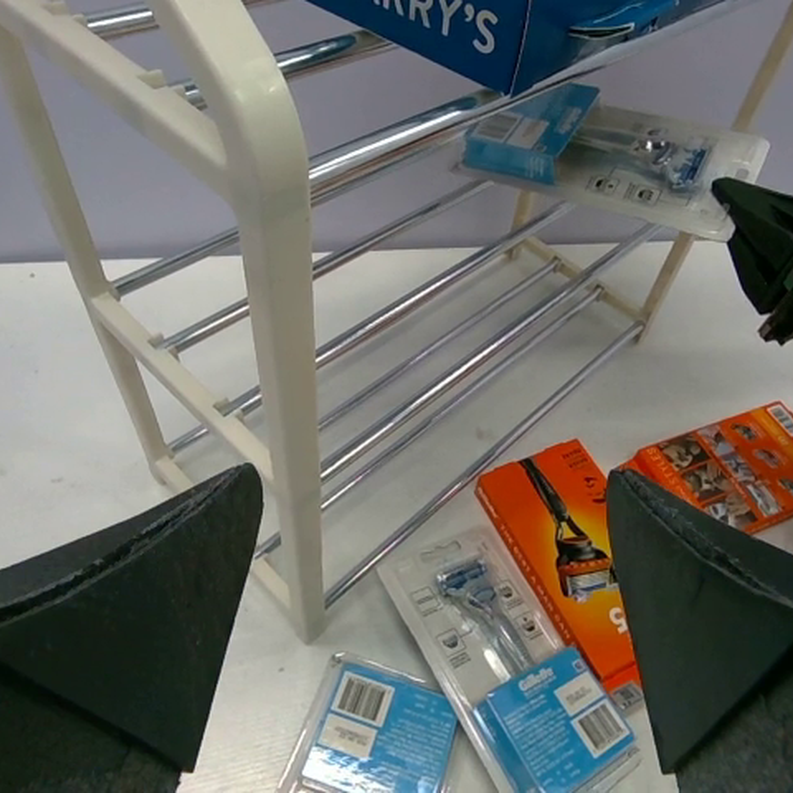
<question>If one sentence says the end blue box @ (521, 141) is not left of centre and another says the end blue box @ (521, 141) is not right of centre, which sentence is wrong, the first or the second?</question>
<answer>The second</answer>
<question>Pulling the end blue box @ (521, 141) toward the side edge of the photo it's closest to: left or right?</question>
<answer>Right</answer>
